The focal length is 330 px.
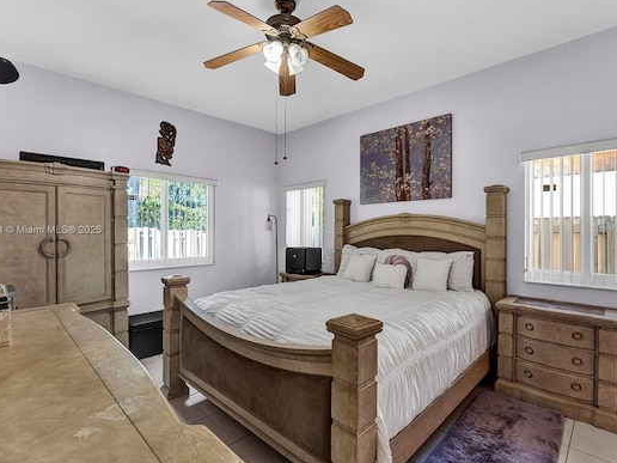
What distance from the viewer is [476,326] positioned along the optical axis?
7.89 ft

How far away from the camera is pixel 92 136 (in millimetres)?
3600

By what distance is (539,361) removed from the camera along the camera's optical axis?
2294mm

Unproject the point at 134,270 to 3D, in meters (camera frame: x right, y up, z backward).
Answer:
(-1.95, -0.45, -3.88)

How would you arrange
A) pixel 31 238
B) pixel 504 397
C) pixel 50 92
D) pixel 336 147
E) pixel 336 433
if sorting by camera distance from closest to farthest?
pixel 336 433, pixel 504 397, pixel 31 238, pixel 50 92, pixel 336 147

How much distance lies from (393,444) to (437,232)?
229 cm

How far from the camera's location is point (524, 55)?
2.78m

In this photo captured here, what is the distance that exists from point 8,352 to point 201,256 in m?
3.50

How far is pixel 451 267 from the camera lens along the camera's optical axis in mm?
2994

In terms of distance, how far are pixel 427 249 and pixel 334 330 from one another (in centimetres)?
236

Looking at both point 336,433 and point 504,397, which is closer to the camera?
point 336,433

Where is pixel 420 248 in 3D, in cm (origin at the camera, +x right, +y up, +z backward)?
(121, -18, -346)

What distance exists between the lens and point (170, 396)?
253 cm

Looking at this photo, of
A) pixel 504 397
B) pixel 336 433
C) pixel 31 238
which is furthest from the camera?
pixel 31 238

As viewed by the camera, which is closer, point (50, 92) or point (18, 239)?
point (18, 239)

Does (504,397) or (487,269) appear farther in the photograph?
(487,269)

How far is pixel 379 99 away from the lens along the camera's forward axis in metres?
3.84

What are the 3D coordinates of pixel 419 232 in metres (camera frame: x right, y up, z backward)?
(1.21, -0.01, -3.48)

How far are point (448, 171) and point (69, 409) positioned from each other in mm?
3384

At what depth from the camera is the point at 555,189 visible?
2.64 m

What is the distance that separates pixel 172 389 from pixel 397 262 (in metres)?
2.23

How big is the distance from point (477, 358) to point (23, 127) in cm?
445

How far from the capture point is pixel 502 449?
1855 millimetres
